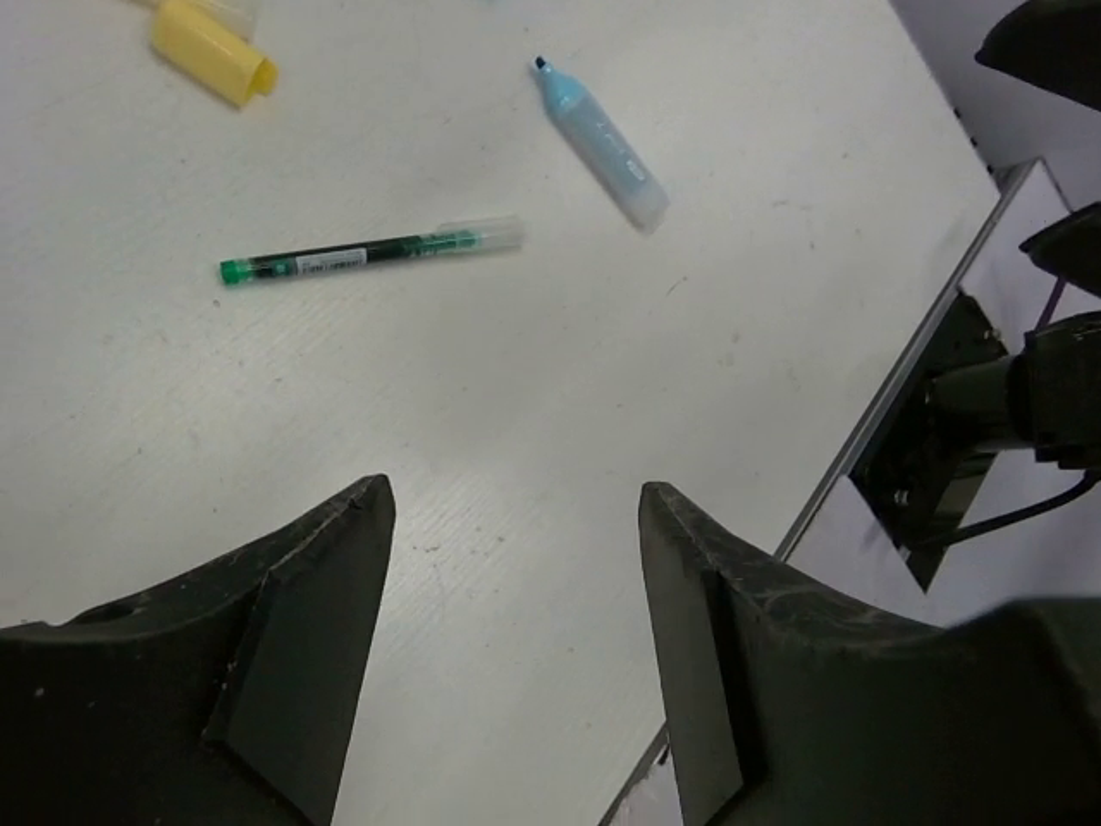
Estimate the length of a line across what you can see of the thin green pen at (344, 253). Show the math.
True size ≈ 14.4 cm
Edges: (220, 270), (523, 230)
Size in pixels = √((523 - 220)² + (270 - 230)²) = 306 px
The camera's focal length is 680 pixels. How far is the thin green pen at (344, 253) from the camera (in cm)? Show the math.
Depth = focal length × true size / size in pixels = 680 × 14.4 / 306 = 32.0 cm
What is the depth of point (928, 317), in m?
0.50
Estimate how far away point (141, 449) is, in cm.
25.3
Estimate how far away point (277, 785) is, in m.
0.09
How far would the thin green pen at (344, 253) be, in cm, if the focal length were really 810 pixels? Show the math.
Depth = focal length × true size / size in pixels = 810 × 14.4 / 306 = 38.1 cm
